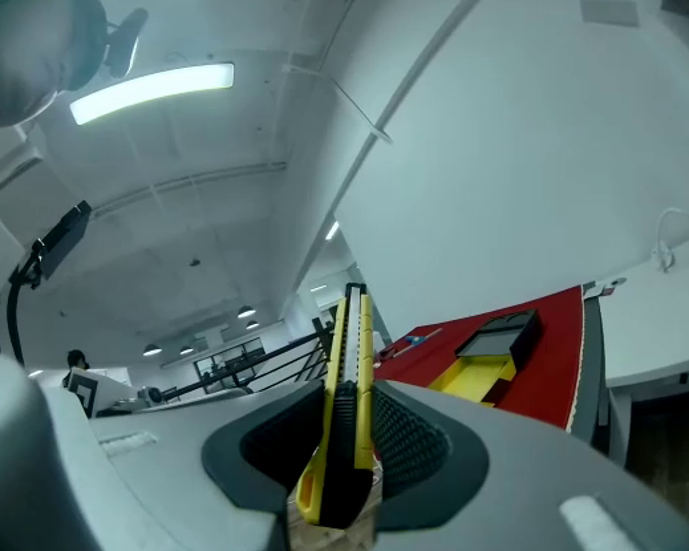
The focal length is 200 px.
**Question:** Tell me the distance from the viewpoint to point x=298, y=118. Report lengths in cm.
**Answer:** 187 centimetres

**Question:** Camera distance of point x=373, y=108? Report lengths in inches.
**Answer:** 43 inches

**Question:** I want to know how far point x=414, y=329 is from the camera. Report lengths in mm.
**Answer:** 1380 millimetres

